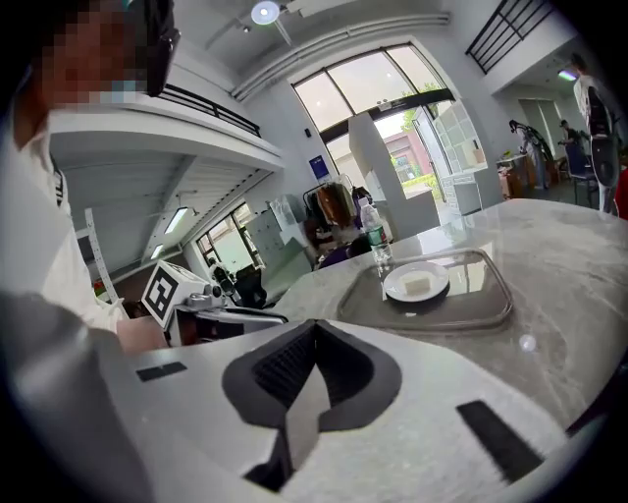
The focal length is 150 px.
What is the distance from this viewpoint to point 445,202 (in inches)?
114.95

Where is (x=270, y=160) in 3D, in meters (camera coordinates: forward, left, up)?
(2.688, 0.933, 1.734)

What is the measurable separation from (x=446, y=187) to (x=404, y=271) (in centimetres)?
318.2

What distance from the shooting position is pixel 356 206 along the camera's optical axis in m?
2.72

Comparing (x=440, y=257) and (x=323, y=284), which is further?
(x=323, y=284)

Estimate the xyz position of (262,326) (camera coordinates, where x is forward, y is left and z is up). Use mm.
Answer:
(161, 65, -98)

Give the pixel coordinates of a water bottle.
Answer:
(370, 235)

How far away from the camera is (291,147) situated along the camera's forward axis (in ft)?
9.84

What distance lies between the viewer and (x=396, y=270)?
1.248 feet

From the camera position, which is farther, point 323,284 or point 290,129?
point 290,129

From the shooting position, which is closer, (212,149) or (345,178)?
(212,149)

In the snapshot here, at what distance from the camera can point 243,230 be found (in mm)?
4280

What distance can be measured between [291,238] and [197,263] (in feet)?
14.23

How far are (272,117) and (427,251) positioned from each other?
4.26 metres

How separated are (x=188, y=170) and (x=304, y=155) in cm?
228.4

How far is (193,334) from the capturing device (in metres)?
0.14

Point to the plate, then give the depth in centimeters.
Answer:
(416, 293), 27.8 centimeters

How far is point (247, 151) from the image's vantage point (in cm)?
205.0

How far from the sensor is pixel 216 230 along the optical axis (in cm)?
449.5
